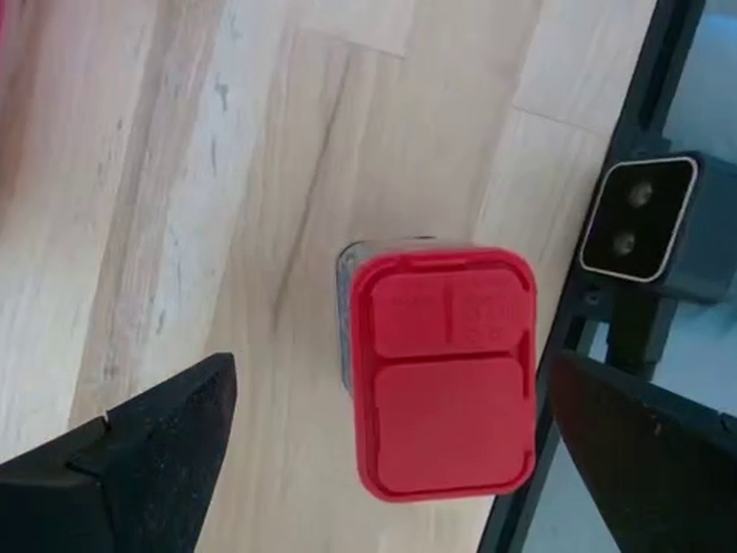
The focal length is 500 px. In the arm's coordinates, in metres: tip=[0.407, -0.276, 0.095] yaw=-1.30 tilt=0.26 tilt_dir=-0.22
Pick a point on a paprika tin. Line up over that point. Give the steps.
Paprika tin: at (441, 369)
Where the gripper would land: (376, 350)
Gap right in the image ≈ 0.016 m
Gap up in the image ≈ -0.006 m
Image right, in the arm's axes = (cos(yaw), sin(yaw)) = (cos(-1.30), sin(-1.30)) = (0.267, -0.964)
Image up, in the arm's axes = (-sin(yaw), cos(yaw)) = (0.964, 0.267)
Move = gap right × image right + gap up × image up = 0.016 × (0.267, -0.964) + (-0.006) × (0.964, 0.267) = (-0.002, -0.017) m
Goal = tip + move = (0.407, -0.276) + (-0.002, -0.017) = (0.405, -0.293) m
Distance to move = √((-0.002)² + (-0.017)²) = 0.017 m
Lined up before moving (within 0.02 m)? 0.017 < 0.02, so yes
